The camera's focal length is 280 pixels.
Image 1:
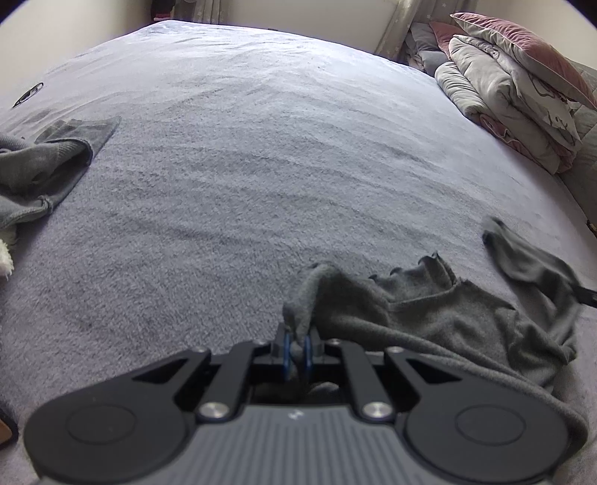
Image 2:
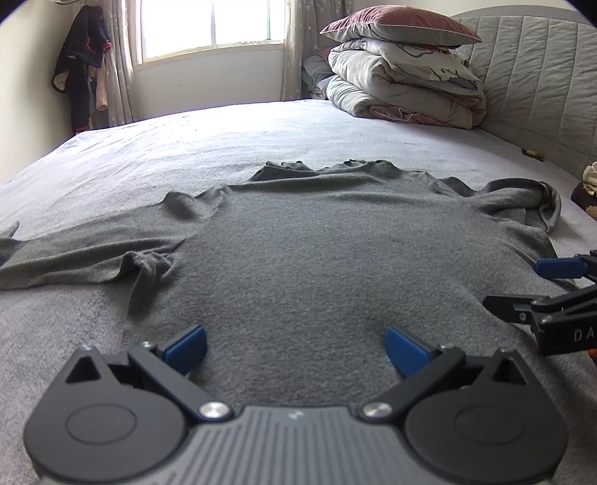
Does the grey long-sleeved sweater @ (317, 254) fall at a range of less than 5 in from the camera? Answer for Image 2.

No

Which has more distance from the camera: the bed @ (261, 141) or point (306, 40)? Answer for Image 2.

Point (306, 40)

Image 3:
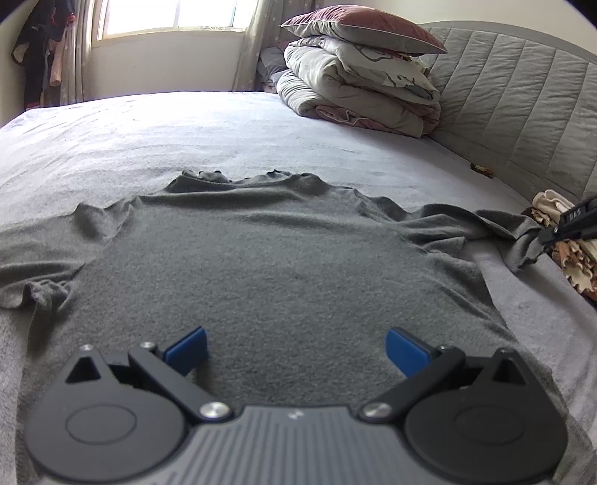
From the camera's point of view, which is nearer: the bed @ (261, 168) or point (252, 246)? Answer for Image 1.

Point (252, 246)

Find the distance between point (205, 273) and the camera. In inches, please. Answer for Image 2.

7.5 in

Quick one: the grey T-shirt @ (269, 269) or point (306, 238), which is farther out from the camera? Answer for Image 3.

Point (306, 238)

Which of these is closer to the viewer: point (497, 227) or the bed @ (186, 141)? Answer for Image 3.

Point (497, 227)

